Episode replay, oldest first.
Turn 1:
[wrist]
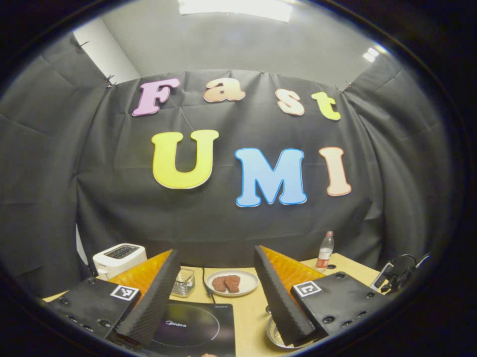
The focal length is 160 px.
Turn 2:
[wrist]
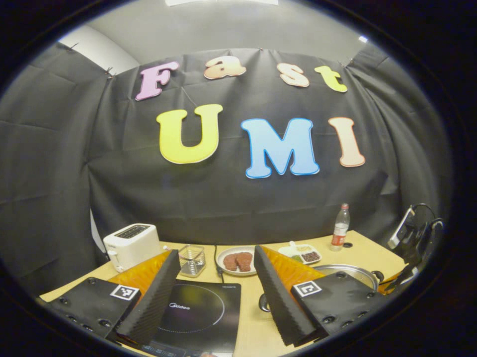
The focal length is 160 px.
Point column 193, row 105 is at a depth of 75.1 cm.
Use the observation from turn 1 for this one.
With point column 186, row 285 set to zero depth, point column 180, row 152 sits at 35.3 cm.
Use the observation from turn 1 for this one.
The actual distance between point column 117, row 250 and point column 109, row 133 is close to 78.0 cm.
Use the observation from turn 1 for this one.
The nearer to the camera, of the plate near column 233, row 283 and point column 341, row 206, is the plate near column 233, row 283.
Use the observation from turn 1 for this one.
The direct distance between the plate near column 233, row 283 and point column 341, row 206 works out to 75.4 cm.
